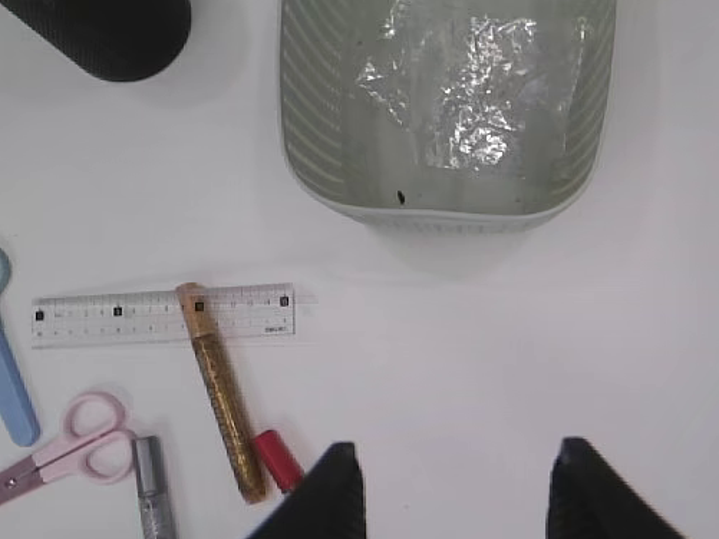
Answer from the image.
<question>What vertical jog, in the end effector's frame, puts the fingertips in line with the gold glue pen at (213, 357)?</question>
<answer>You'd move 11.4 cm down.</answer>
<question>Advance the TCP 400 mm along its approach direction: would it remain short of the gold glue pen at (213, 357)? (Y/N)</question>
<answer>N.</answer>
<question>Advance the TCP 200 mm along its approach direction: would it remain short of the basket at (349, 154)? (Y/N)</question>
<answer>Y.</answer>
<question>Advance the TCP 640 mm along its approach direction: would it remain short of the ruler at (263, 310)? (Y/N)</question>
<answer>N.</answer>
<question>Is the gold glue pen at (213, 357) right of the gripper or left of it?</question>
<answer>My answer: left.</answer>
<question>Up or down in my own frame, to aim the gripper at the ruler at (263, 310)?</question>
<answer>Move down.</answer>
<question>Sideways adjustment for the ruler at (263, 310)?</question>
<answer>Estimate: 10.6 cm left.</answer>
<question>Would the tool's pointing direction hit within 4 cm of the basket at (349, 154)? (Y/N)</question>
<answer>N.</answer>
